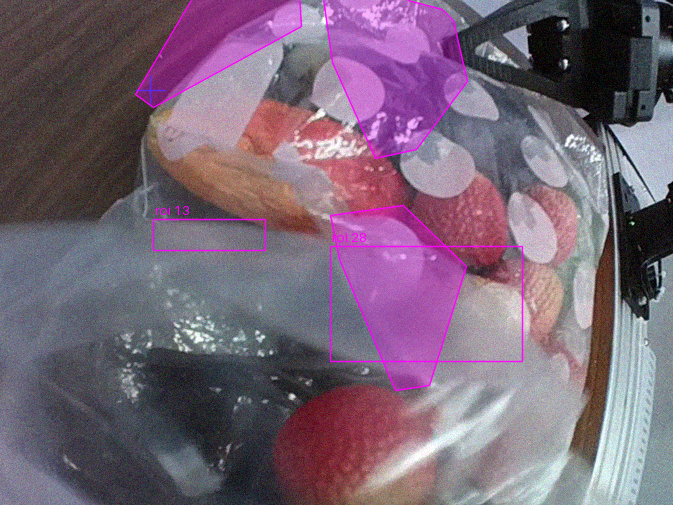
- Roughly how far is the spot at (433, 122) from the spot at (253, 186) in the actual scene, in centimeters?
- Roughly 6.3 centimetres.
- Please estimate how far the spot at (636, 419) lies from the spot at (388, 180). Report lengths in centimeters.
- Roughly 36.4 centimetres.
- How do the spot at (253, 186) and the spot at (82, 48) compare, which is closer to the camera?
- The spot at (253, 186).
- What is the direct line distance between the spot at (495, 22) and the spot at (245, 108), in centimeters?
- Roughly 13.2 centimetres.
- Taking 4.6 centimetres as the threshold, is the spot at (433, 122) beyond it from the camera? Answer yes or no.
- Yes.
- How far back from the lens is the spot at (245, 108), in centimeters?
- Roughly 9.7 centimetres.
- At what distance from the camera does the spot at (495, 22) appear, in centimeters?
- Roughly 13.6 centimetres.
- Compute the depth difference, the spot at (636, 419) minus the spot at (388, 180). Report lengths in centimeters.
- Roughly 14.8 centimetres.
